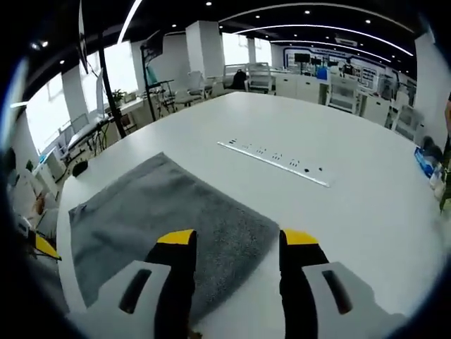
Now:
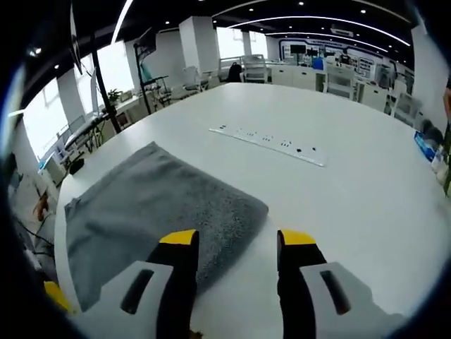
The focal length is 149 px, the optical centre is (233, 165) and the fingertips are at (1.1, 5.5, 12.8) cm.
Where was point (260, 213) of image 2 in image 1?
[272, 233]
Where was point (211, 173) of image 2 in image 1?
[225, 191]
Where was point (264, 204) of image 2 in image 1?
[276, 224]
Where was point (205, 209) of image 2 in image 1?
[221, 227]
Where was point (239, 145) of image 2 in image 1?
[249, 162]
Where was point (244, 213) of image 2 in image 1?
[257, 233]
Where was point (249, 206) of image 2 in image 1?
[263, 226]
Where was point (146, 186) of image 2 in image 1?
[158, 200]
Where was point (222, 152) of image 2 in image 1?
[233, 169]
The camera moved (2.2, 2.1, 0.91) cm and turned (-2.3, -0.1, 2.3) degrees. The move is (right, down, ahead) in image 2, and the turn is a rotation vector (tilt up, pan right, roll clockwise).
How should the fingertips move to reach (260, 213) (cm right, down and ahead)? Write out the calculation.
Match in image 1: (272, 233)
Lens distortion: too large to triangulate
Estimated depth ≈ 17.3 cm
Right of the camera ≈ 3.3 cm
Down from the camera ≈ 5.8 cm
Offset = (right, down, depth) − fingertips = (3.3, 5.8, 17.3) − (1.1, 5.5, 12.8) = (2.2, 0.3, 4.5) cm
Would the fingertips close on that exact spot? no
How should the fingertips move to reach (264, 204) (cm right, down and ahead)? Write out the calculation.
Match in image 1: (276, 224)
Lens distortion: too large to triangulate
Estimated depth ≈ 18.1 cm
Right of the camera ≈ 3.9 cm
Down from the camera ≈ 4.9 cm
Offset = (right, down, depth) − fingertips = (3.9, 4.9, 18.1) − (1.1, 5.5, 12.8) = (2.8, -0.6, 5.3) cm
Would the fingertips close on that exact spot? no
